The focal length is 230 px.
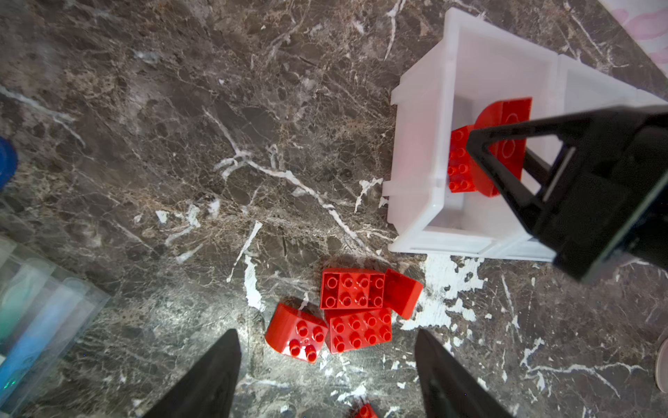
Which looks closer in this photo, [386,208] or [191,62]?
[191,62]

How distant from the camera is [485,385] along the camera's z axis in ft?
0.96

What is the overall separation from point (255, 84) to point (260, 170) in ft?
0.23

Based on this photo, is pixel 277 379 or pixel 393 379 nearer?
pixel 277 379

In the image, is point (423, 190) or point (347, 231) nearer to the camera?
point (423, 190)

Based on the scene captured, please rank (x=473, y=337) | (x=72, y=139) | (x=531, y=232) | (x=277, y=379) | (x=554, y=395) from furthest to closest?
1. (x=554, y=395)
2. (x=473, y=337)
3. (x=277, y=379)
4. (x=72, y=139)
5. (x=531, y=232)

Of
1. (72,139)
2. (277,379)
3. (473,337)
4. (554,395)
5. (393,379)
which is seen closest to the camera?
(72,139)

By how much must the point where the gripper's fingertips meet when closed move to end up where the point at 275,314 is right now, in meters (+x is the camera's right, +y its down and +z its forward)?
(-0.047, 0.040, 0.118)

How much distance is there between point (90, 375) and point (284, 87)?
0.27 meters

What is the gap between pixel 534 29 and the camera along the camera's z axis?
311mm

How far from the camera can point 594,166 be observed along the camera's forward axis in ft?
0.34

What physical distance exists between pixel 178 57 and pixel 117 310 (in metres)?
0.19

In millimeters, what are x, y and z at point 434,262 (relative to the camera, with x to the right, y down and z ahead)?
(124, 58, 267)

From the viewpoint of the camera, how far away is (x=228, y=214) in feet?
0.67

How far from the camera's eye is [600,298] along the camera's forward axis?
0.36 m

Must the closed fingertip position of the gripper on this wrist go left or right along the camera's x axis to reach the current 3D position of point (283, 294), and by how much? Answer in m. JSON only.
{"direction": "left", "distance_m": 0.040}

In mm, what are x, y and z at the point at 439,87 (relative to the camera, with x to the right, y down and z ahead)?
(84, -84, 174)

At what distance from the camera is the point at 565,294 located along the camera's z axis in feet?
1.09

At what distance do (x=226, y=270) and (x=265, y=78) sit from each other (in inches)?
6.47

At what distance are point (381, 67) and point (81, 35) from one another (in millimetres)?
251

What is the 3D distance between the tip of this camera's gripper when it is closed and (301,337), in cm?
12.0

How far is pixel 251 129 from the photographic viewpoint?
208 mm

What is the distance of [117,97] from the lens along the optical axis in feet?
0.59

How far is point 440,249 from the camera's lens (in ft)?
0.74

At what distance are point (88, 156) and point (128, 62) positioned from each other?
2.93 inches

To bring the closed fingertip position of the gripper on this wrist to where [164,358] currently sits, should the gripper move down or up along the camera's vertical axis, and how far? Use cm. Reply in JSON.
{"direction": "down", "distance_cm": 6.4}

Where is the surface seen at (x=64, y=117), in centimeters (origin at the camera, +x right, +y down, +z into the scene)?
(-19.2, -6.3, 17.1)
